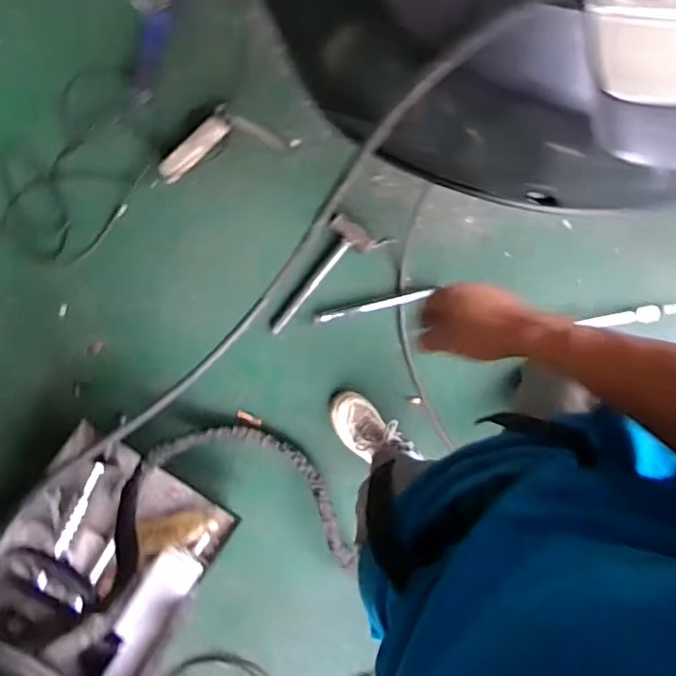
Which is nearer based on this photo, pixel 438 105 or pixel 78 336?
pixel 438 105

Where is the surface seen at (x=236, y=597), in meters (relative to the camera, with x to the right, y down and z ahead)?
(-0.246, 0.627, 1.437)

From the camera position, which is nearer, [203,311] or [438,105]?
[438,105]

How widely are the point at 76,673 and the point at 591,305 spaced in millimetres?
1328

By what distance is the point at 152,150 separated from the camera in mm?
1445

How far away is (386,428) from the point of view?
136.5cm

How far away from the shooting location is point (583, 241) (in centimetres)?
146.1

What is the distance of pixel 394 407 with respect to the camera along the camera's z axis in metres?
1.444

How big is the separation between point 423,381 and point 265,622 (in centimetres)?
70.4

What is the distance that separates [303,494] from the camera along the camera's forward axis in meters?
1.440

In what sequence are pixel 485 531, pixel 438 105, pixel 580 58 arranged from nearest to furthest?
1. pixel 485 531
2. pixel 580 58
3. pixel 438 105

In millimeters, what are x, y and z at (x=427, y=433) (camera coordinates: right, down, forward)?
(216, 230, 1438)

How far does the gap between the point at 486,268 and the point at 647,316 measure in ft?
1.345

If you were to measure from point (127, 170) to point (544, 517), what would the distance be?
1.351 meters

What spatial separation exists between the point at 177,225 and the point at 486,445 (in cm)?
103.5

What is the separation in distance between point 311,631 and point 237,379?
656 mm

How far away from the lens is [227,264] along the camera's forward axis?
56.16 inches

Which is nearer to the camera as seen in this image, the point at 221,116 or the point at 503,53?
the point at 503,53

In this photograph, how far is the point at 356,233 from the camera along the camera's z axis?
1.402 metres

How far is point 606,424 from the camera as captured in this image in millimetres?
562

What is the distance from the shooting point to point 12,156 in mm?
1395

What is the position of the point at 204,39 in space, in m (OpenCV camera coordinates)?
(-0.317, -0.709, 1.413)

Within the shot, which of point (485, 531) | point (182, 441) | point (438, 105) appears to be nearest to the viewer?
point (485, 531)
